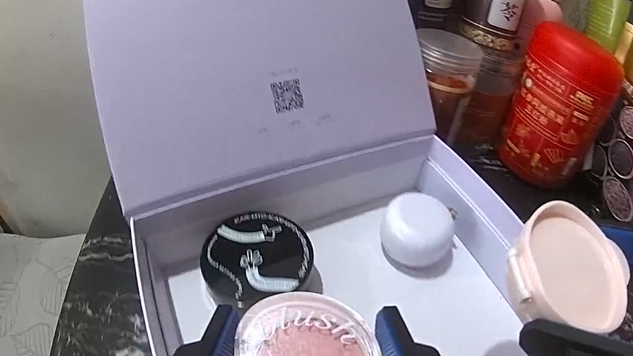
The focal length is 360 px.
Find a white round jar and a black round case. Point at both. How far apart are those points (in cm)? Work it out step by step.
White round jar: pixel (415, 230), depth ≈ 21.5 cm
Black round case: pixel (257, 262), depth ≈ 19.8 cm
Difference in the image plane ≈ 9.8 cm
Depth difference = 21.5 - 19.8 = 1.7 cm
Straight-line distance = √(difference in the image plane² + depth difference²) = √(9.8² + 1.7²) = 9.9 cm
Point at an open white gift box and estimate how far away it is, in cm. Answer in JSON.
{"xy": [470, 305], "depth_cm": 21.9}
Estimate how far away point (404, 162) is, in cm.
25.7
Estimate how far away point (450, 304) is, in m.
0.220
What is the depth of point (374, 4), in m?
0.214
